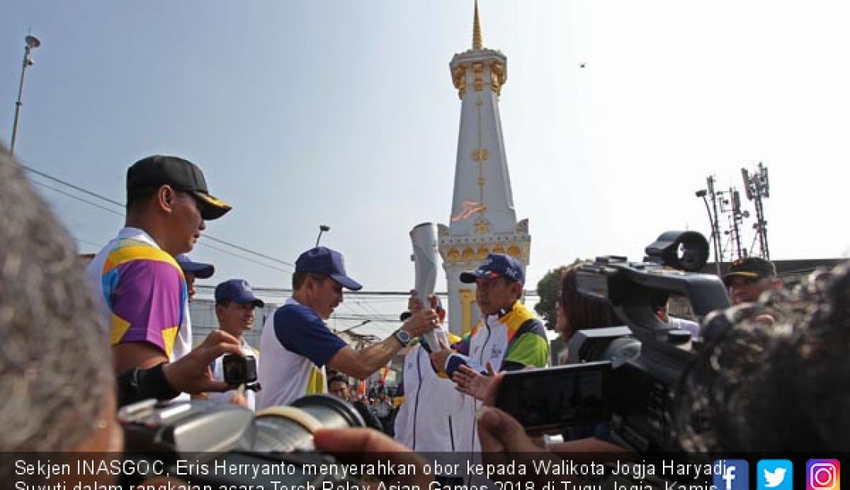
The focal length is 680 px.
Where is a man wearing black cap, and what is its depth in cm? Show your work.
Position in the image: (153, 262)
Edges: (130, 368), (173, 157)
Span in the image = sqrt((173 - 130)^2 + (368 - 157)^2) = 215 px
Actual span: about 48.7 cm
Depth = focal length * actual span / span in the image = 680 * 48.7 / 215 = 154.0 cm
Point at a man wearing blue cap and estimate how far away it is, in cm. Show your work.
Position in the image: (494, 335)
Edges: (461, 449), (515, 259)
Span in the image = sqrt((515 - 461)^2 + (449 - 259)^2) = 198 px
Actual span: about 81.0 cm
Depth = focal length * actual span / span in the image = 680 * 81.0 / 198 = 278.2 cm
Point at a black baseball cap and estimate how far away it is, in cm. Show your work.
Position in the image: (176, 179)
Edges: (133, 164), (231, 207)
Span in the image = sqrt((231 - 133)^2 + (207 - 164)^2) = 107 px
Actual span: about 27.0 cm
Depth = focal length * actual span / span in the image = 680 * 27.0 / 107 = 171.6 cm
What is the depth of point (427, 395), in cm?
321.3
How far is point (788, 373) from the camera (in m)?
0.78
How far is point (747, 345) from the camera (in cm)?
84.1
